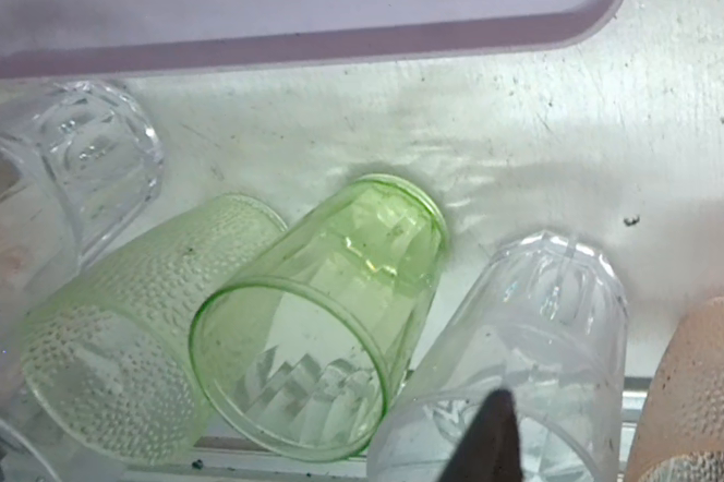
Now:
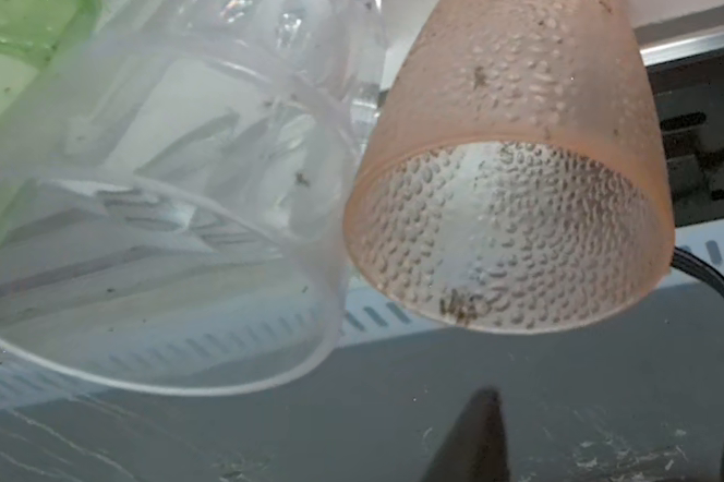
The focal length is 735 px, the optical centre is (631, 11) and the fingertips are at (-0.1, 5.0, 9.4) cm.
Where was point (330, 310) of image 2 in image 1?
out of view
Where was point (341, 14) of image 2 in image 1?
[612, 318]
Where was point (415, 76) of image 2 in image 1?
[686, 391]
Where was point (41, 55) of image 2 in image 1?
[412, 290]
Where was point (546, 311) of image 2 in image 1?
out of view
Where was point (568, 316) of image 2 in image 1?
out of view
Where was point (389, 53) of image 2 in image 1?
[631, 350]
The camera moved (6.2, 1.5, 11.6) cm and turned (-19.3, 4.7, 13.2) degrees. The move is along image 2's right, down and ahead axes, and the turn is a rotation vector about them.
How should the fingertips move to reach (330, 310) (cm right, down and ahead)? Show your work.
In image 1: out of view, so can't triangulate
Depth by eye ≈ 16.1 cm
Right of the camera ≈ -6.6 cm
Down from the camera ≈ 6.1 cm
From the fingertips = (right, down, depth) - fingertips = (-6.6, 6.1, 16.1) - (-0.1, 5.0, 9.4) = (-6.5, 1.1, 6.7) cm
Between the fingers? no
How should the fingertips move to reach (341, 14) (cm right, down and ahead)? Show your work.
In image 1: (612, 318)
Lens distortion: small
Corrected for the turn = (612, 318) rotated by (19.3, -4.7, -13.2) degrees = (593, 60)
Parallax in x = 593 - 341 = 252 px
Pixels from centre = 593 - 631 = -38 px
Depth = (focal length * move right - pixels from centre * move ahead) / parallax = (735 * 6.2 - (-38) * 11.6) / 252 = (4557 - (-440.8)) / 252 = 4997.8 / 252 = 19.8 cm
Right of the camera = (x - centre x) * depth / focal length = (341 - 631) * 19.8 / 735 = -7.8 cm
Down from the camera = (y - centre y) * depth / focal length = (14 - 11) * 19.8 / 735 = 0.1 cm
From the fingertips = (right, down, depth) - fingertips = (-7.8, 0.1, 19.8) - (-0.1, 5.0, 9.4) = (-7.7, -4.9, 10.4) cm
Between the fingers? no
